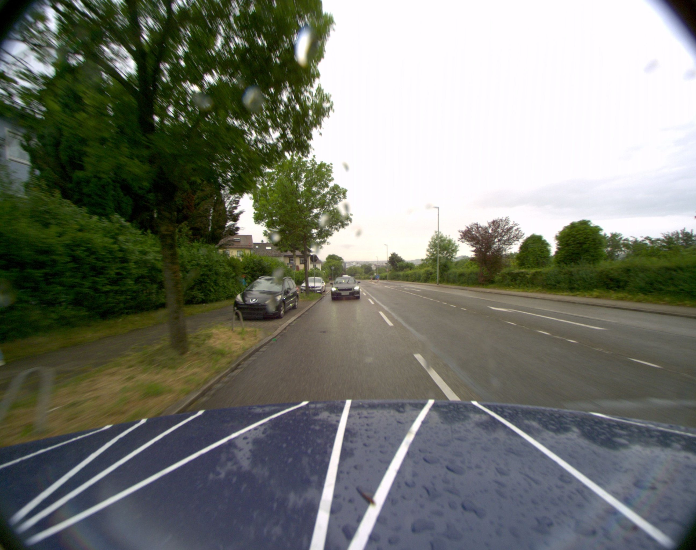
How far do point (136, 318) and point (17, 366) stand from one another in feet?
13.5

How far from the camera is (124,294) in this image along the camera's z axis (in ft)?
24.6

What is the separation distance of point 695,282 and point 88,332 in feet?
69.7

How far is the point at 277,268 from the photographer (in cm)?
2252

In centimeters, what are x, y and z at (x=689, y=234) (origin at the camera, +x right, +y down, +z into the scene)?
(6139, -784, 4410)

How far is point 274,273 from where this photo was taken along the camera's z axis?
66.9 feet

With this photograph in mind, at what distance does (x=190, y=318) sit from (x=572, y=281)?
20.7 m

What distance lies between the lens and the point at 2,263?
4845mm

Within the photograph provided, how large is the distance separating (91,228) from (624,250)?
3475 inches

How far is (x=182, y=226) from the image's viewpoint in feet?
36.7

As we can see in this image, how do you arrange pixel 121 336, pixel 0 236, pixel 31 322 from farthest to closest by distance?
pixel 121 336 > pixel 31 322 > pixel 0 236

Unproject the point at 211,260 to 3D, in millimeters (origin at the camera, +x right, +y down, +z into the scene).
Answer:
(-6799, -857, 12023)

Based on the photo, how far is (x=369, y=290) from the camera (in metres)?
24.4

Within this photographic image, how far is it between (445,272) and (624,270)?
72.7 feet

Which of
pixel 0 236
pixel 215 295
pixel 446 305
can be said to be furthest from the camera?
pixel 215 295

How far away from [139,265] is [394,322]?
8.90m

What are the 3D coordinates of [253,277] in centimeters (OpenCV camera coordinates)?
(-756, -4, 1921)

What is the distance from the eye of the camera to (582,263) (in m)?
15.6

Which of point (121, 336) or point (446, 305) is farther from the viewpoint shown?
point (446, 305)

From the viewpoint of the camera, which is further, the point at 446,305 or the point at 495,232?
the point at 495,232

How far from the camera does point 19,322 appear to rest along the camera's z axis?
5.44 m

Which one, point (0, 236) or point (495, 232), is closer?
point (0, 236)

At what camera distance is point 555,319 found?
320 inches
